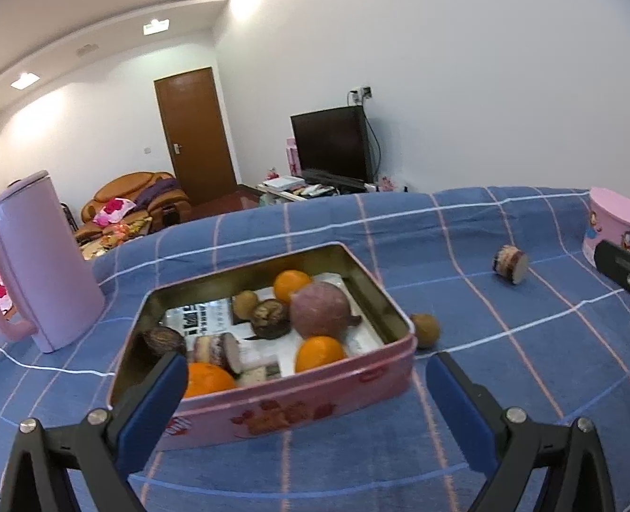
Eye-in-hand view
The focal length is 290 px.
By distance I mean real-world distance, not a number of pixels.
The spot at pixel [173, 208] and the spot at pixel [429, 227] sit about 3.12 meters from each other.
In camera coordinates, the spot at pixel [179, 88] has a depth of 3.34 meters.
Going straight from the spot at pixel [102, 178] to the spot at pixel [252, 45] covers 2.64 meters.
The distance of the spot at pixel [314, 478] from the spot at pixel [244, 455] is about 0.05 meters.
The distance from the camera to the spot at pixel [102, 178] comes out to 3.10 meters.
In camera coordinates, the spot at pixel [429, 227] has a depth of 0.31 meters.
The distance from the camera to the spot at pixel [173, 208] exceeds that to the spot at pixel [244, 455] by 2.75 meters.
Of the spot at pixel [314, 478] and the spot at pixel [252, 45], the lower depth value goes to the spot at pixel [314, 478].
